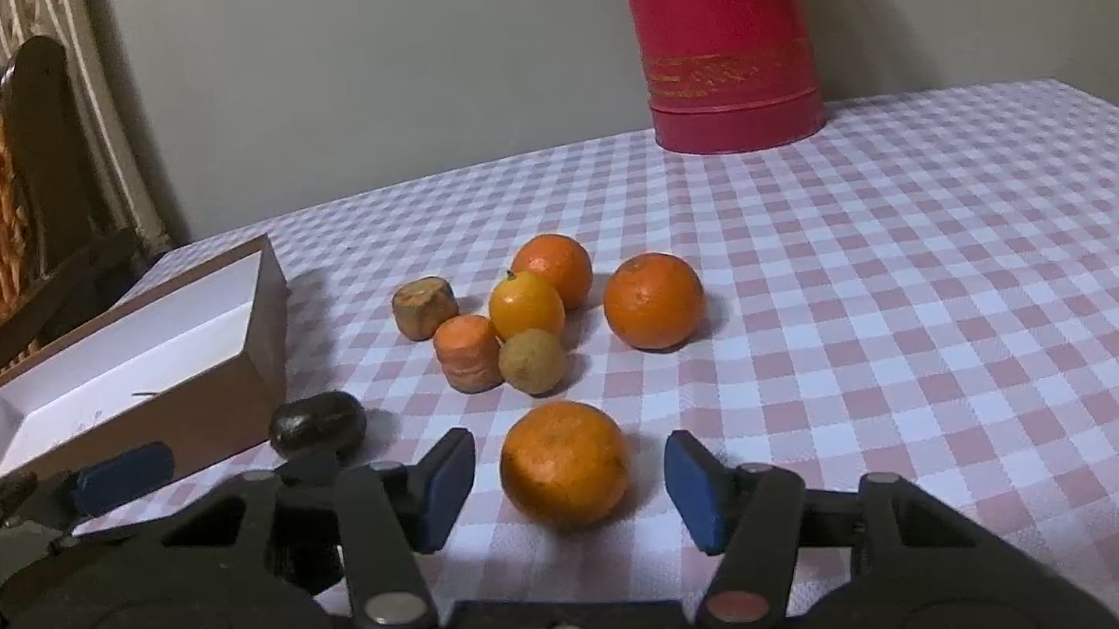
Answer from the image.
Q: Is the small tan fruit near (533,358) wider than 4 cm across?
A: no
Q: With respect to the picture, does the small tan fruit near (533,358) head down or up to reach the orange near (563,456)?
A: down
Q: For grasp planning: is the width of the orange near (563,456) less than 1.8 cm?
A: no
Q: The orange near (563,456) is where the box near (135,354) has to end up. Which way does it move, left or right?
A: right
